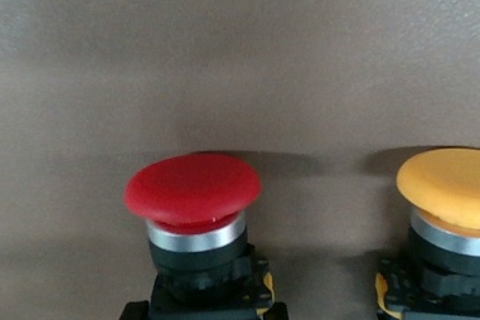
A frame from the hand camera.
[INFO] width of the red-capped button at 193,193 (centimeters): 3.7
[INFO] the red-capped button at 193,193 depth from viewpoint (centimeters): 13.3
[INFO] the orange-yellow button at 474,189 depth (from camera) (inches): 4.8
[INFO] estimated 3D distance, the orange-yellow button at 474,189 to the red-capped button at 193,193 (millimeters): 73
